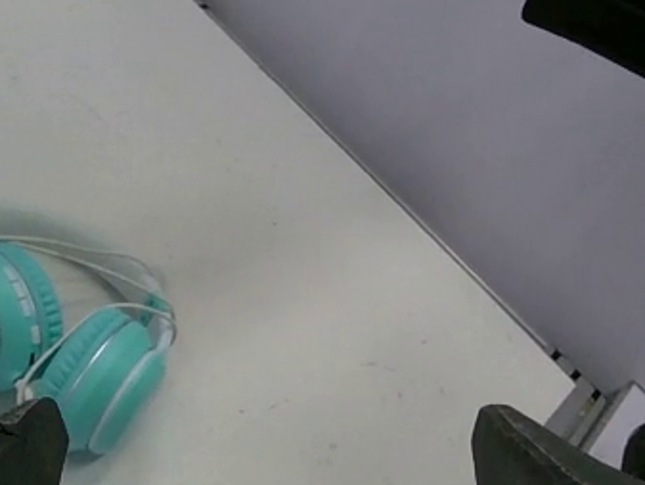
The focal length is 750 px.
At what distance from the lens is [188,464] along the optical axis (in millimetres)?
466

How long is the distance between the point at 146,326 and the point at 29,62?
0.337 metres

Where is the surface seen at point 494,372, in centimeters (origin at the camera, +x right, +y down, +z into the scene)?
(16.5, 12.5, 71.7)

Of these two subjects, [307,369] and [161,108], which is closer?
[307,369]

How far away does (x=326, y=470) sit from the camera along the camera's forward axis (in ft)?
1.716

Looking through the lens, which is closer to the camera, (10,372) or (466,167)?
(10,372)

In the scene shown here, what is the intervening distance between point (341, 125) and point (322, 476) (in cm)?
52.8

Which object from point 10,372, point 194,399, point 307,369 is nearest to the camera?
point 10,372

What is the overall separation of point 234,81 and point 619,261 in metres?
0.458

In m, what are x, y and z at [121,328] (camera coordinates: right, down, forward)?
(-0.113, 0.048, 0.414)

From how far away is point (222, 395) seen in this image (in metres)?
0.523

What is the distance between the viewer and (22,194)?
0.561 meters

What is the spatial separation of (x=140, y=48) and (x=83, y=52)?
0.241 ft

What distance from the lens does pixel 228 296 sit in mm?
601

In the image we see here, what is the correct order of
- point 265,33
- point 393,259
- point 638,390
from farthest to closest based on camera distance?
point 265,33, point 638,390, point 393,259

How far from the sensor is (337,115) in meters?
0.947

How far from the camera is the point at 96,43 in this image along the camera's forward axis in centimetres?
76.2

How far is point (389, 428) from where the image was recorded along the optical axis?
0.589 meters

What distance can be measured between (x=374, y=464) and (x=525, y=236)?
0.396m

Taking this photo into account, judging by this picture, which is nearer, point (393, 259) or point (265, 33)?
point (393, 259)

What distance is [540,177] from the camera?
0.833 metres

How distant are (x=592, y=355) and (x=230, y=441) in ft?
1.650

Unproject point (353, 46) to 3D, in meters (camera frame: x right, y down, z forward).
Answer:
(0.035, -0.226, 0.917)
